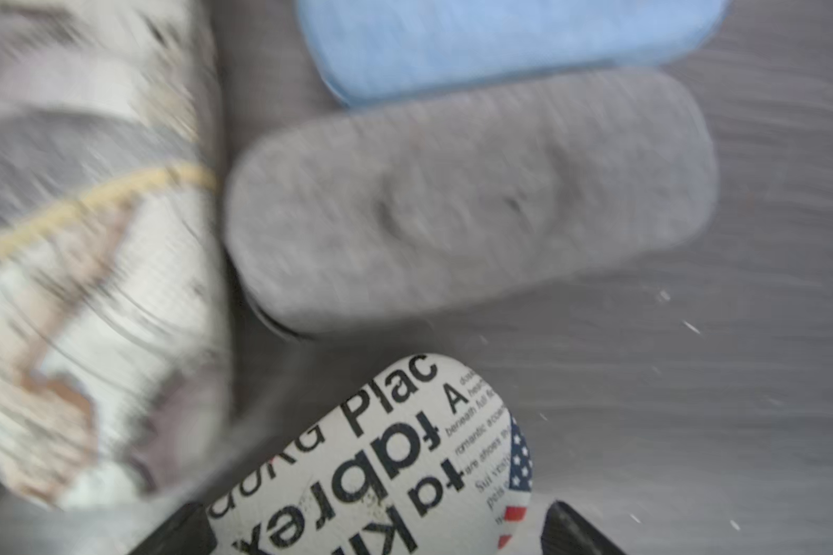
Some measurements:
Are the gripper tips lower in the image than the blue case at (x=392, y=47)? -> yes
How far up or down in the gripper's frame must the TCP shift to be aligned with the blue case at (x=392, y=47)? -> up 4.2 inches
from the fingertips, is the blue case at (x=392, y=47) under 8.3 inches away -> yes
